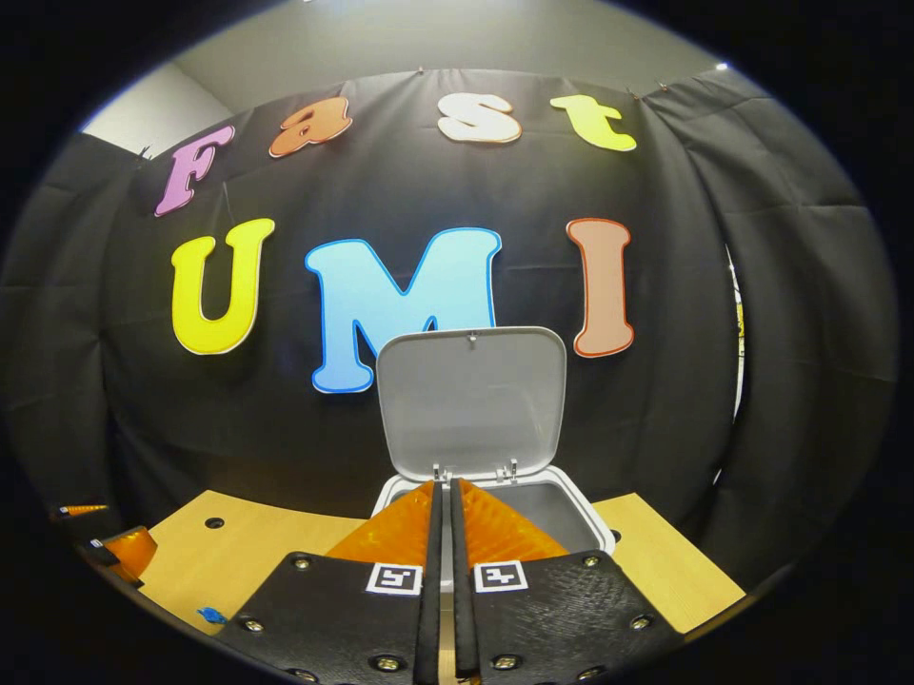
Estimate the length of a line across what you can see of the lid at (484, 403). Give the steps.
Physical span ≈ 19.0 cm
Edges: (381, 408), (563, 400)
Apparent span = √((563 - 381)² + (408 - 400)²) = 182 px
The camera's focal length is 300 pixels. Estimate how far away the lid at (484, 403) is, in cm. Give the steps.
Depth = focal length × physical span / apparent span = 300 × 19.0 / 182 = 31.3 cm
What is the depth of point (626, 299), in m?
0.511
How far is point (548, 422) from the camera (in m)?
0.306
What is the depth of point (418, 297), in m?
0.476
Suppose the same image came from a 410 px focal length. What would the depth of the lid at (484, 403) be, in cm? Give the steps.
Depth = focal length × physical span / apparent span = 410 × 19.0 / 182 = 42.8 cm
